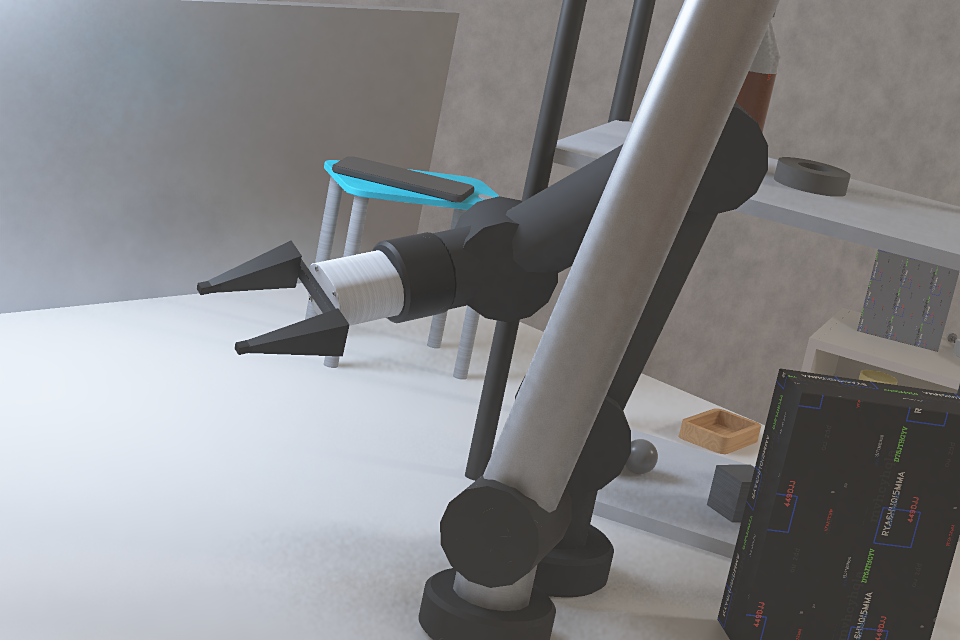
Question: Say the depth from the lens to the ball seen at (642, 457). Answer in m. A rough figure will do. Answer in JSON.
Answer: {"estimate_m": 2.0}

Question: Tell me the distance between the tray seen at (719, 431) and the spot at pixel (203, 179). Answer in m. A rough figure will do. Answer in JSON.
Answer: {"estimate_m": 0.7}

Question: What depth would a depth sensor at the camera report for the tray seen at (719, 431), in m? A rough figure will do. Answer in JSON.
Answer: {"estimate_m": 2.2}

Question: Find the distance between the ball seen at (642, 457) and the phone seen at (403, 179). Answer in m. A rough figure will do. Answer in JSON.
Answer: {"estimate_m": 0.4}

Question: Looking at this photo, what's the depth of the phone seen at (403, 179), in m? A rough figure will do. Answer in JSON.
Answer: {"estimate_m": 2.2}

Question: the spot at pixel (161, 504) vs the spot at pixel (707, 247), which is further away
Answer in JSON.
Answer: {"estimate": "spot at pixel (707, 247)"}

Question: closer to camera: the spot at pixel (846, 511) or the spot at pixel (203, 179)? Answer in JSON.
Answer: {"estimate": "spot at pixel (846, 511)"}

